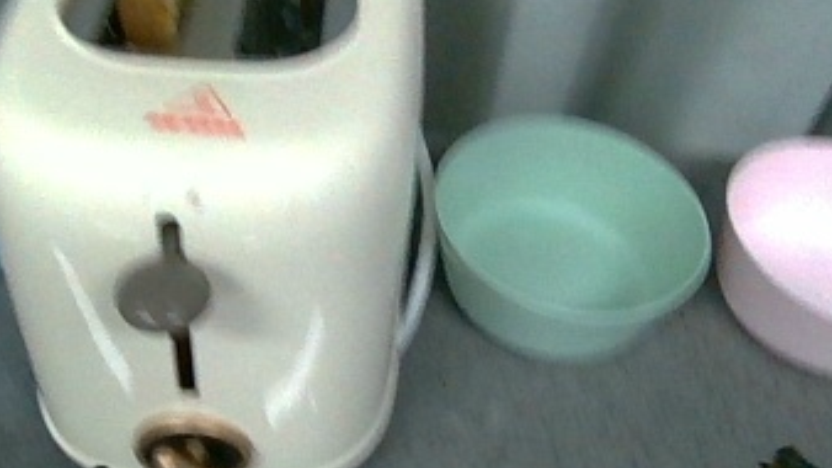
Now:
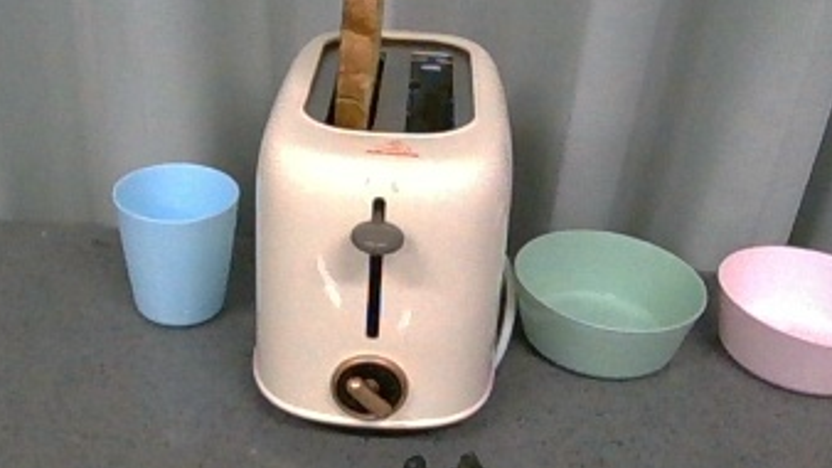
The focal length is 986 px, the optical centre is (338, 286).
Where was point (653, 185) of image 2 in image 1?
[639, 39]
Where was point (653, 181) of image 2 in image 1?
[636, 30]
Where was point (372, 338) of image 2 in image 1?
[189, 399]
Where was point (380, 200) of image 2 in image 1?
[170, 221]
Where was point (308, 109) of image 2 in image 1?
[70, 13]
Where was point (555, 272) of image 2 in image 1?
[491, 175]
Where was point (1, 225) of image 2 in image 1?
out of view
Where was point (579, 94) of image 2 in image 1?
out of view
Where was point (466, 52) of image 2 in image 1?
out of view
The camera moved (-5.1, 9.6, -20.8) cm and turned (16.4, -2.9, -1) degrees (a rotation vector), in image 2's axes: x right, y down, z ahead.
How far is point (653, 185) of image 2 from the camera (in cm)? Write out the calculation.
Same point in image 1: (639, 39)
Lens distortion: small
Without the rotation = (639, 39) rotated by (-16.4, 2.9, 1) degrees = (687, 330)
Parallax in y = 330 - 185 = 145 px
Pixels from centre = 330 - 286 = 44 px
Depth = (focal length * move down - pixels from centre * move ahead) / parallax = (986 * 9.6 - 44 * (-20.8)) / 145 = (9465.6 - (-915.2)) / 145 = 10380.8 / 145 = 71.6 cm
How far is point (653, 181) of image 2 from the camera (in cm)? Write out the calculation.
Same point in image 1: (636, 30)
Lens distortion: small
Without the rotation = (636, 30) rotated by (-16.4, 2.9, 1) degrees = (683, 322)
Parallax in y = 322 - 181 = 141 px
Pixels from centre = 322 - 286 = 36 px
Depth = (focal length * move down - pixels from centre * move ahead) / parallax = (986 * 9.6 - 36 * (-20.8)) / 141 = (9465.6 - (-748.8)) / 141 = 10214.4 / 141 = 72.4 cm
